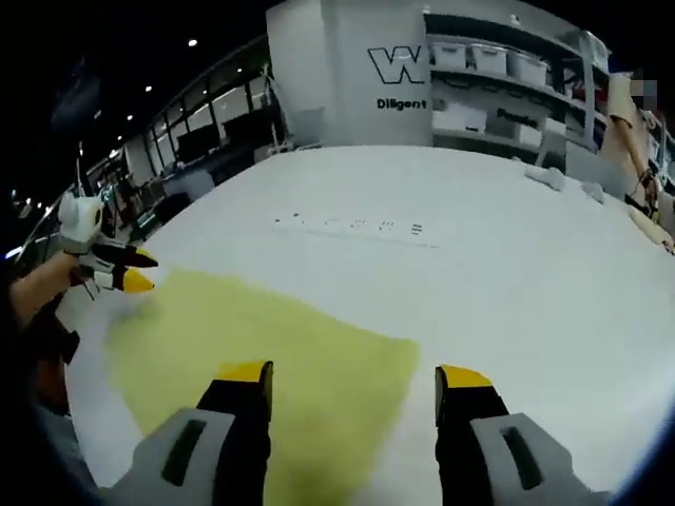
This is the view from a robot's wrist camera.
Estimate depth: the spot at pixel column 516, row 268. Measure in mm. Roughly 213 mm.
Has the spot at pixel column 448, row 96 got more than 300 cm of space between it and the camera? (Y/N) N
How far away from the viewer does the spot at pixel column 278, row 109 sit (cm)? Depth: 184 cm.
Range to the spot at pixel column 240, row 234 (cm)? Its depth is about 35 cm.
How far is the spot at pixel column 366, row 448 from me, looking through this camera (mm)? It's roughly 110 mm from the lens.
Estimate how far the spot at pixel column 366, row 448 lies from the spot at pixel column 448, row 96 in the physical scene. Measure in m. They're about 2.53 m apart.
